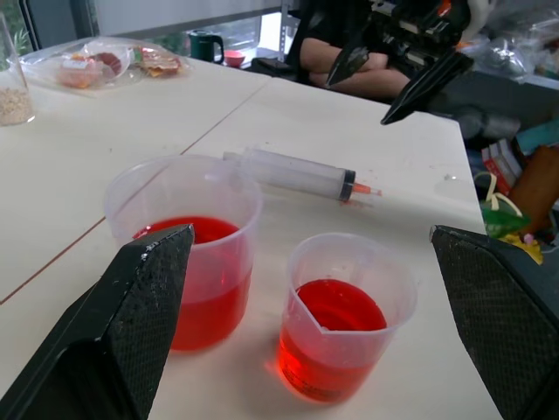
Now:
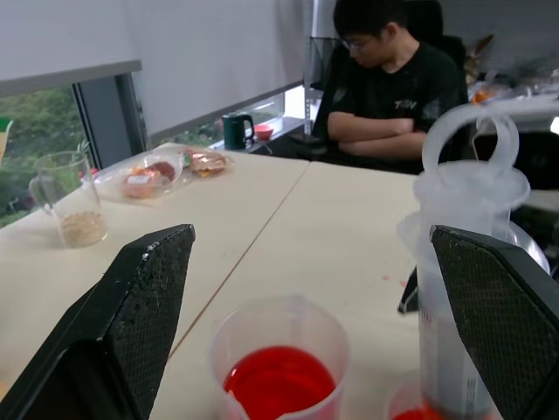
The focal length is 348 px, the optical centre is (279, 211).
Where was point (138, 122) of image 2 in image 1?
[88, 18]
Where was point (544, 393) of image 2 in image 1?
on the gripper
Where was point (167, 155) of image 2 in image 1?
[112, 44]
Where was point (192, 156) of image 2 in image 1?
[142, 50]
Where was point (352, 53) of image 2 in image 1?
out of view
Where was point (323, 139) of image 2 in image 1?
[294, 67]
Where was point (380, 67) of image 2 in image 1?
out of view
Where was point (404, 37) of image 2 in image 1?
out of view
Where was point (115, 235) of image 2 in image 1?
[45, 122]
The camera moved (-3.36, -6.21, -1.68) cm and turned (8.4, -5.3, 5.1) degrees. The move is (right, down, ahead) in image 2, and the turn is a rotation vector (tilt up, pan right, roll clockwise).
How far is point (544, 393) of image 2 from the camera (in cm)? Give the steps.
In image 1: it moves with the camera, so can't triangulate
Estimated depth ≈ 6.2 cm
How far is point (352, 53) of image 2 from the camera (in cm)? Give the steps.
In image 1: out of view, so can't triangulate
Estimated depth ≈ 111.2 cm
